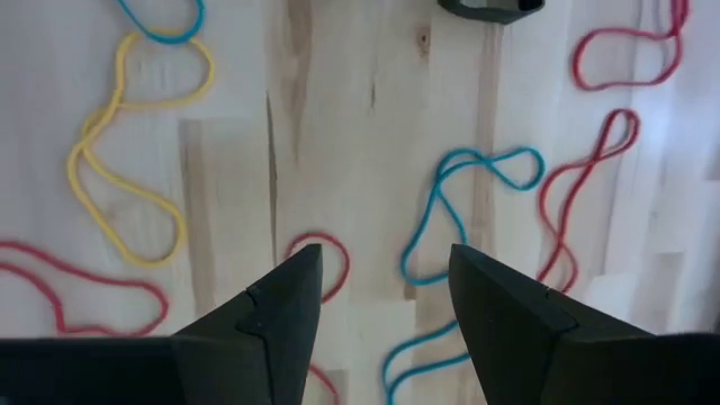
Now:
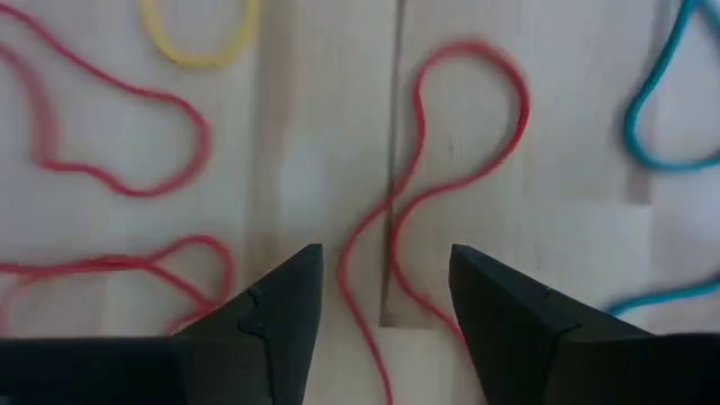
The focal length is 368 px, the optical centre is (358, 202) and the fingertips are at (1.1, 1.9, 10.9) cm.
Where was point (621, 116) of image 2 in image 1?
[399, 259]
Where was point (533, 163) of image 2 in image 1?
[355, 288]
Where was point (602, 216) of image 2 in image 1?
[391, 308]
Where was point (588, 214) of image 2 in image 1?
[384, 308]
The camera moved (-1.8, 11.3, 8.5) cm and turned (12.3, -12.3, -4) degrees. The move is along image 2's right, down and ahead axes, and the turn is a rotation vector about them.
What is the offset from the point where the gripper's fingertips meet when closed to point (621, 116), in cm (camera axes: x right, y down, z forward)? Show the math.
In image 1: (399, 259)
Lens distortion: small
Corrected for the turn = (399, 259) rotated by (-12.3, 12.3, 4) degrees = (480, 356)
Parallax in y = 356 − 116 = 240 px
Pixels from centre = 356 − 202 = 154 px
Depth = (focal length × move down − pixels from centre × move ahead) / parallax = (368 × 11.3 − 154 × 8.5) / 240 = (4158.4 − 1309) / 240 = 2849.4 / 240 = 11.9 cm
Right of the camera = (x − centre x) × depth / focal length = (621 − 358) × 11.9 / 368 = 8.5 cm
Down from the camera = (y − centre y) × depth / focal length = (116 − 202) × 11.9 / 368 = -2.8 cm
From the fingertips = (right, down, depth) − fingertips = (8.5, -2.8, 11.9) − (1.1, 1.9, 10.9) = (7.4, -4.7, 1.0) cm
Is that point where the fingertips would close? no
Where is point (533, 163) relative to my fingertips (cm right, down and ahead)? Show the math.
In image 1: (355, 288)
Lens distortion: small
Corrected for the turn = (355, 288) rotated by (-12.3, 12.3, 4) degrees = (429, 383)
Parallax in y = 383 − 163 = 220 px
Pixels from centre = 383 − 202 = 181 px
Depth = (focal length × move down − pixels from centre × move ahead) / parallax = (368 × 11.3 − 181 × 8.5) / 220 = (4158.4 − 1538.5) / 220 = 2619.9 / 220 = 11.9 cm
Right of the camera = (x − centre x) × depth / focal length = (533 − 358) × 11.9 / 368 = 5.7 cm
Down from the camera = (y − centre y) × depth / focal length = (163 − 202) × 11.9 / 368 = -1.3 cm
From the fingertips = (right, down, depth) − fingertips = (5.7, -1.3, 11.9) − (1.1, 1.9, 10.9) = (4.6, -3.2, 1.0) cm
Is that point where the fingertips would close? no
